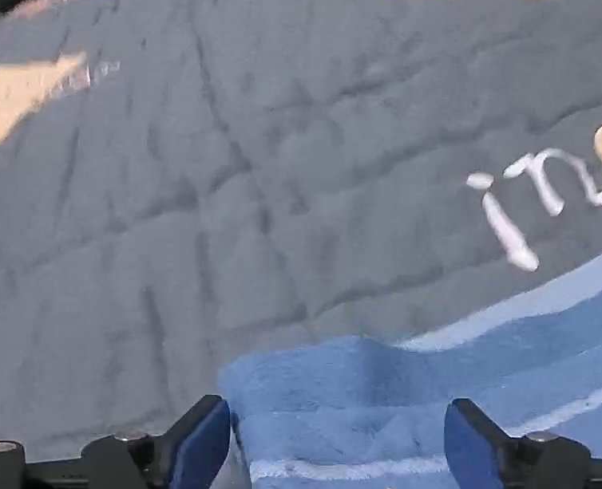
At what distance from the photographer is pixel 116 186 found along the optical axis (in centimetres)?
33.5

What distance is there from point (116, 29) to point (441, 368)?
59.3 centimetres

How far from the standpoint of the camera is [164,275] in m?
0.262

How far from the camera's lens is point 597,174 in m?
0.258

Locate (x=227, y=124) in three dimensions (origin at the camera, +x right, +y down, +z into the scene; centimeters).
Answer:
(-4.6, -7.5, 36.7)

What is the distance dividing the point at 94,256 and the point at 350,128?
0.156m

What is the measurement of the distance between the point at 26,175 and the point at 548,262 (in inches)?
12.97

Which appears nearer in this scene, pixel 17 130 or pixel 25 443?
pixel 25 443

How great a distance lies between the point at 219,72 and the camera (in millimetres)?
441

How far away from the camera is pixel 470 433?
0.366 feet

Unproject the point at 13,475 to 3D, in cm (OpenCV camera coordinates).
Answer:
(-4.7, 3.6, 8.2)

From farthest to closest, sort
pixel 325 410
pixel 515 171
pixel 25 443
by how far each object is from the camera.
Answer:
pixel 515 171, pixel 25 443, pixel 325 410

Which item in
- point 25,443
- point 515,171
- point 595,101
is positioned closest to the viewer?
point 25,443

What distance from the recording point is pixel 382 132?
1.060 feet

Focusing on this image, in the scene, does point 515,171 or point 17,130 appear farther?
point 17,130

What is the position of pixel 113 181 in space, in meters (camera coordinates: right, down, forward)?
(-0.111, -0.038, 0.340)

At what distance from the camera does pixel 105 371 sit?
0.221 m

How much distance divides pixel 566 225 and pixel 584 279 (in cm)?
5.4

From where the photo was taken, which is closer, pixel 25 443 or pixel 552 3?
pixel 25 443

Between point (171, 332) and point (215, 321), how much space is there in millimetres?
19

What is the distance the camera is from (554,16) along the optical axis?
1.406 feet

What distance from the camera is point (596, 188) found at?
0.823 ft

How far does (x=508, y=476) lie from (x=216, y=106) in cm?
34.3
